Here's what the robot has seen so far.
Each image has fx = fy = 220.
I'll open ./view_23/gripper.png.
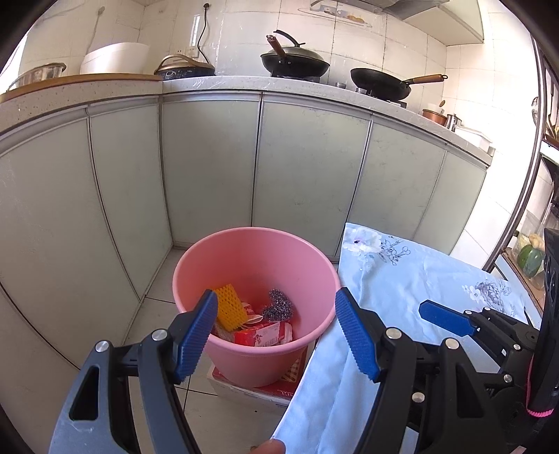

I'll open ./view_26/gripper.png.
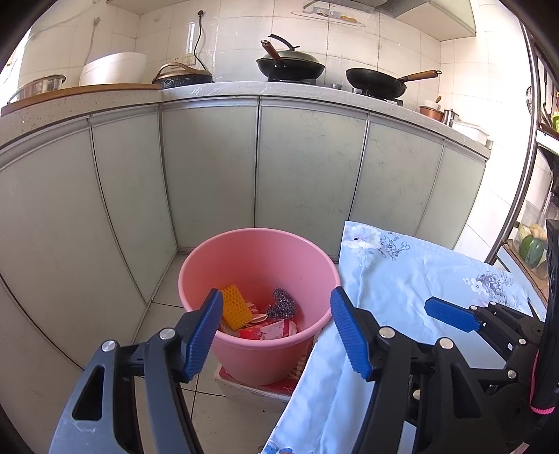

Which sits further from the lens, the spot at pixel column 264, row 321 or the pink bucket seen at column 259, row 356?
the spot at pixel column 264, row 321
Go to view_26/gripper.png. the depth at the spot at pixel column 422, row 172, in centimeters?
75.0 cm
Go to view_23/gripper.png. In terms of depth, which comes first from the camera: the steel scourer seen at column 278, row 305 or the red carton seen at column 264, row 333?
the red carton
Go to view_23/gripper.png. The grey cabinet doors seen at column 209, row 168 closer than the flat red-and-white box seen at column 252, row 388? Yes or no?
no
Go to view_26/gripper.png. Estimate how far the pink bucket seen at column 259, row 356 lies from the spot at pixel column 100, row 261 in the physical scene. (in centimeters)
49.1 cm
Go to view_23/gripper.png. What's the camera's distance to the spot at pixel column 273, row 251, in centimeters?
37.9 cm
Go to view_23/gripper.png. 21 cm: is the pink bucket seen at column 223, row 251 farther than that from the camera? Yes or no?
yes
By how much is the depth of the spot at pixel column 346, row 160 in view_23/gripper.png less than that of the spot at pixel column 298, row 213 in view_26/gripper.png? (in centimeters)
13.7 cm
